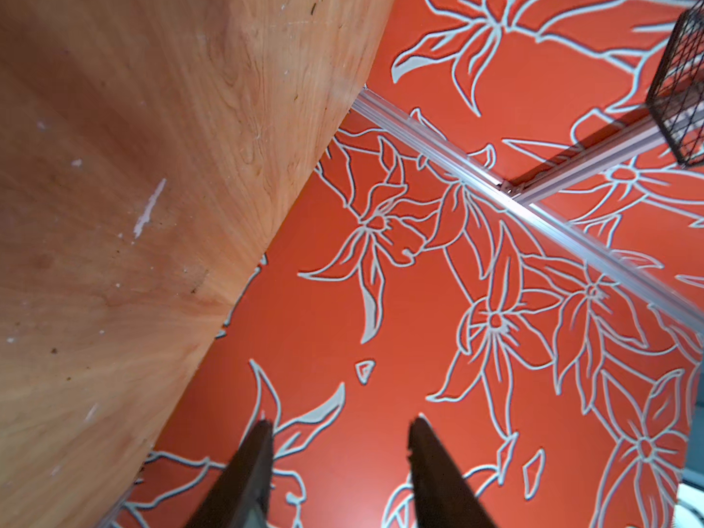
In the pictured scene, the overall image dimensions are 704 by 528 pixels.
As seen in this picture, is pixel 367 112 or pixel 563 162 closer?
pixel 563 162

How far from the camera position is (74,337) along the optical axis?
0.139 m

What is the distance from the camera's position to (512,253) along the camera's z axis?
2.314 feet

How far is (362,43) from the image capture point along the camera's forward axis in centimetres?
39.3

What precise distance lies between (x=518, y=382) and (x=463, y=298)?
0.607 ft

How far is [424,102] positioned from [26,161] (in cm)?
63.8

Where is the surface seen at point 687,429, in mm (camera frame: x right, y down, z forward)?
(701, 325, 729)

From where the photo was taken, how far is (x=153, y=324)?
21.8 centimetres

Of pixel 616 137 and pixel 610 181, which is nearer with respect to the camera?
pixel 616 137

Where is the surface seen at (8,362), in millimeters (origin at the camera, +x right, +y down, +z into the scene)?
(-119, 32, 109)

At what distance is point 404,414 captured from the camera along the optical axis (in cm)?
61.0

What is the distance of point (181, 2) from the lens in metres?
0.098

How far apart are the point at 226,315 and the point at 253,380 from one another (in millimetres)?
153

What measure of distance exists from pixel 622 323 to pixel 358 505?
651 millimetres

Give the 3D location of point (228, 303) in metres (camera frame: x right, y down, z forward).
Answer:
(-0.173, 0.051, 0.451)

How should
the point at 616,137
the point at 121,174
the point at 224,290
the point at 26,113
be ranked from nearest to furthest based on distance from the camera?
the point at 26,113 < the point at 121,174 < the point at 224,290 < the point at 616,137

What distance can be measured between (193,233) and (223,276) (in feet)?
0.468

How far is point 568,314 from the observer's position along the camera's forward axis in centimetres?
71.1

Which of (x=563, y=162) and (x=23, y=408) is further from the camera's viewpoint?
(x=563, y=162)

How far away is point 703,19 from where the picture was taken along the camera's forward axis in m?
0.326

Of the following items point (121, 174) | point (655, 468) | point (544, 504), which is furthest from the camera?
point (655, 468)

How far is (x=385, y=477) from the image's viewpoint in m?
0.588

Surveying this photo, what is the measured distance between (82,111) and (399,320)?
1.933 ft
